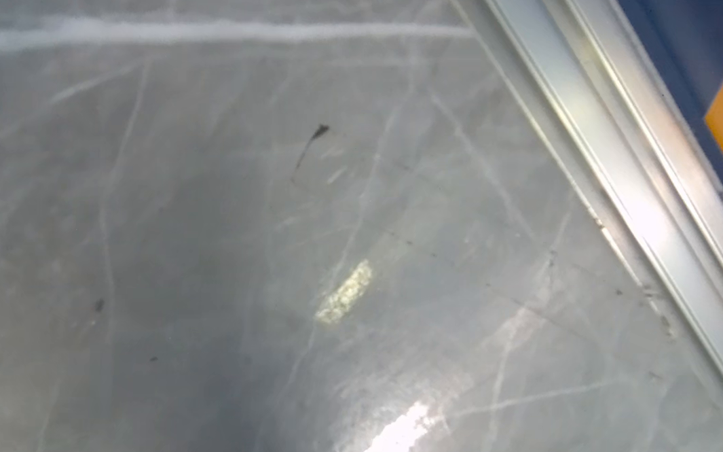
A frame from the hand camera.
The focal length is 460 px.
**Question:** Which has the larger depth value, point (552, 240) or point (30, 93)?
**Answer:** Point (552, 240)

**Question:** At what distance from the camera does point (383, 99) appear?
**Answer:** 9.6 cm

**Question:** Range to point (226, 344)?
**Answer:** 9.0 cm

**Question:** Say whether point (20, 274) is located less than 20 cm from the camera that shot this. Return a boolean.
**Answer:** True

